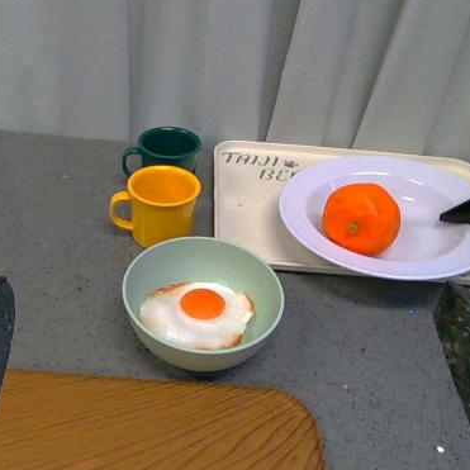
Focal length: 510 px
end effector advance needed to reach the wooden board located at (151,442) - 0.14 m.
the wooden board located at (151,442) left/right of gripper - Left.
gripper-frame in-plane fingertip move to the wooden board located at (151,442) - 0.03 m left / 0.25 m down.
